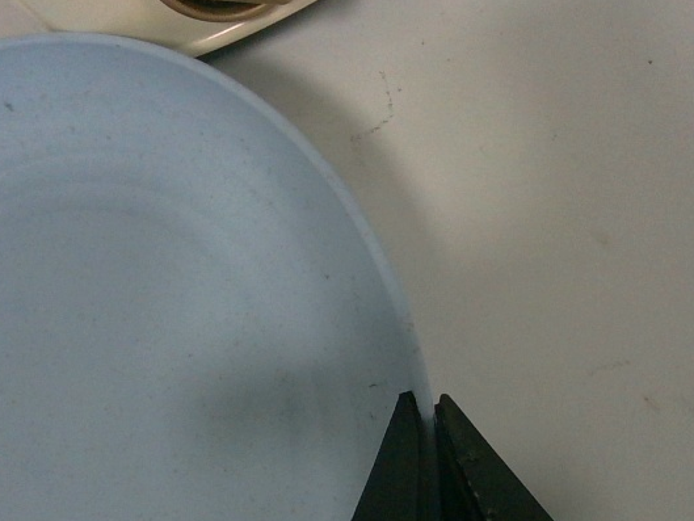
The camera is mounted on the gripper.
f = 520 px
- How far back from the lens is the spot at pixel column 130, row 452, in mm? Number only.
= 130
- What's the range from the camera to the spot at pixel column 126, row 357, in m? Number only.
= 0.137
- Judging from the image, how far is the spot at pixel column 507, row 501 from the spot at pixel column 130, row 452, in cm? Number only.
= 9.9
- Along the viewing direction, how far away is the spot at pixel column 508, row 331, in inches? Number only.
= 5.2
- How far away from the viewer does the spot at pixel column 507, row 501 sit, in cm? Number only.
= 6.9
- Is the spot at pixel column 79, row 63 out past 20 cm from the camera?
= No.
